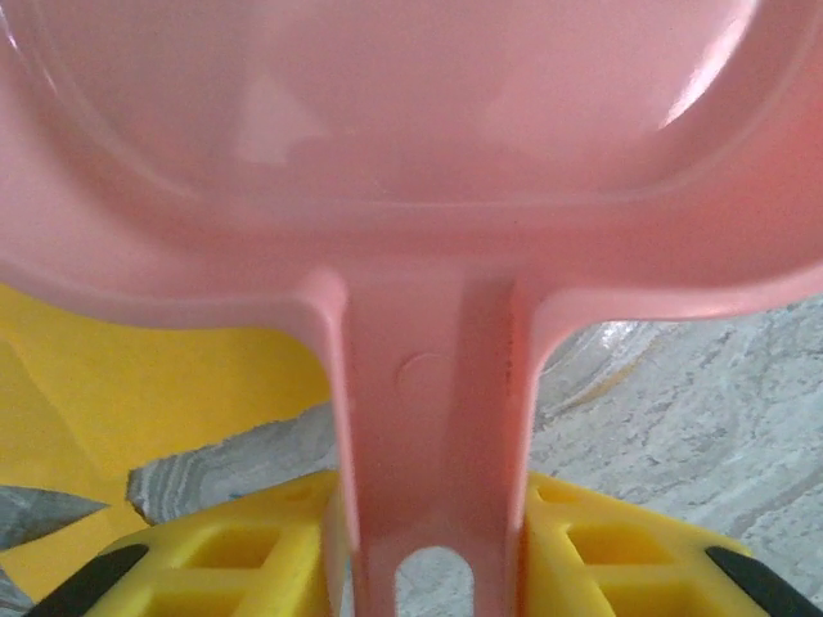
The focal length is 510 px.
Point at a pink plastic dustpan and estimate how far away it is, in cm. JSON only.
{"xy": [427, 187], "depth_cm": 8.4}
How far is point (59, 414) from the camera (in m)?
0.11
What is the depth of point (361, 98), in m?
0.08
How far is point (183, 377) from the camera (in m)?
0.10
